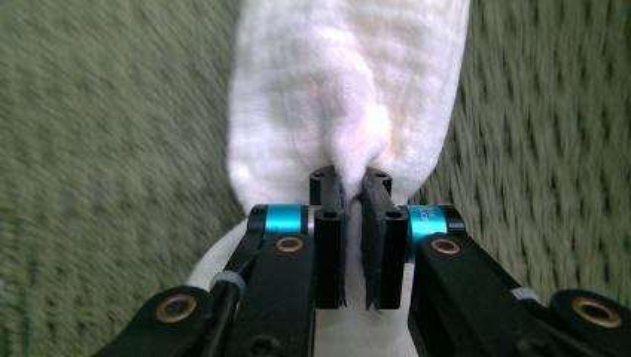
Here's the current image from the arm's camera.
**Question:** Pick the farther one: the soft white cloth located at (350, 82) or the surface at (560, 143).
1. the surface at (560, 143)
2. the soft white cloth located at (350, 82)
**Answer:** 1.

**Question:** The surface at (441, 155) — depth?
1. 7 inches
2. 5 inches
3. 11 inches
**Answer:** 2.

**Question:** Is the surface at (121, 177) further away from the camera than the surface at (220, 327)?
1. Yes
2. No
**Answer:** 1.

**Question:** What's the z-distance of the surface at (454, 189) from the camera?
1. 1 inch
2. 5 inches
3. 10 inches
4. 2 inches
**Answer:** 2.

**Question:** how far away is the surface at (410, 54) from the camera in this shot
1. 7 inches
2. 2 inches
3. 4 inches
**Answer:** 3.

